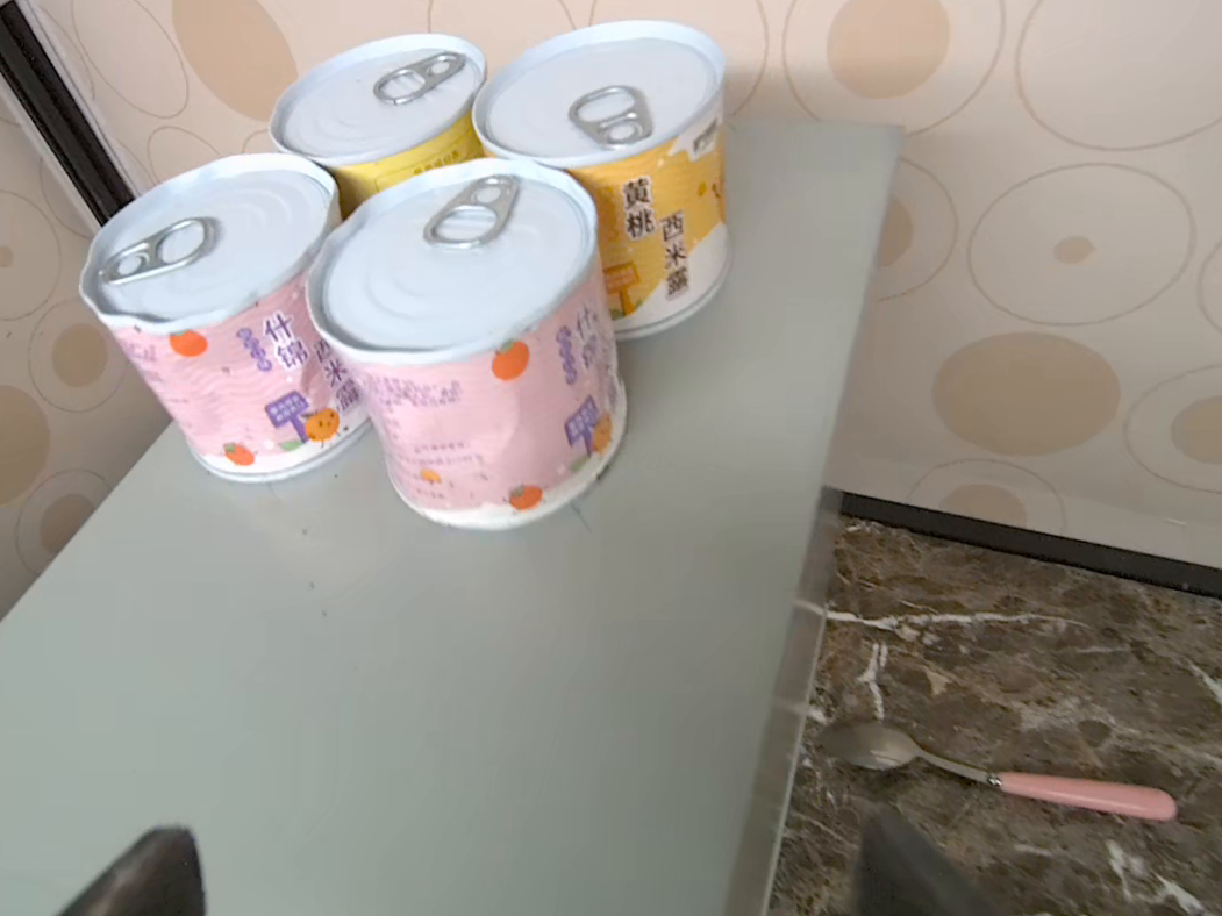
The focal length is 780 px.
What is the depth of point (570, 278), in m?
0.180
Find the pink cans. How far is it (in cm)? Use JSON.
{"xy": [459, 356], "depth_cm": 17.4}
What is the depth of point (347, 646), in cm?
20.1
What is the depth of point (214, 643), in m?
0.210
